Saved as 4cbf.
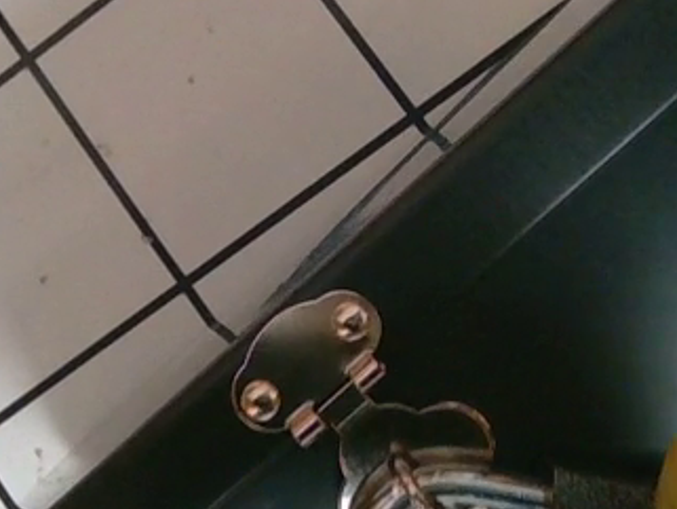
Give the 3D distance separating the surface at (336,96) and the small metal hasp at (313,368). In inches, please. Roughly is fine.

Approximately 7 inches.

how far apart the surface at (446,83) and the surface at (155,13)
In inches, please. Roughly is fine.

Approximately 4 inches.

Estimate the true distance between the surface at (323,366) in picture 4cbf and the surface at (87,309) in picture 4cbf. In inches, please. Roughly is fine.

Approximately 8 inches.

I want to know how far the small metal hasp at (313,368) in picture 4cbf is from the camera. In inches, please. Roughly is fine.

Approximately 5 inches.

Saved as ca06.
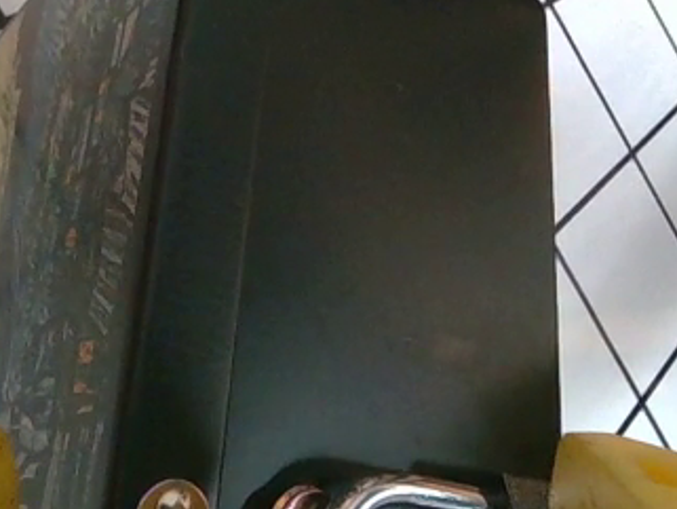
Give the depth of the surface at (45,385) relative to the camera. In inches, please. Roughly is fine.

Approximately 5 inches.

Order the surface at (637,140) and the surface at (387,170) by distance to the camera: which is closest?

The surface at (387,170).

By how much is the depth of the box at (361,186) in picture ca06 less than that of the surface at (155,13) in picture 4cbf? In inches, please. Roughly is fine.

6 inches.

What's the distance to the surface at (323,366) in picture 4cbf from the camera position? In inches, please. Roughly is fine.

Approximately 5 inches.

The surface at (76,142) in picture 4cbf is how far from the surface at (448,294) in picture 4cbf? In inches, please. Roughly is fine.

Approximately 8 inches.

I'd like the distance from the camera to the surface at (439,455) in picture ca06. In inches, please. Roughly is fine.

Approximately 5 inches.

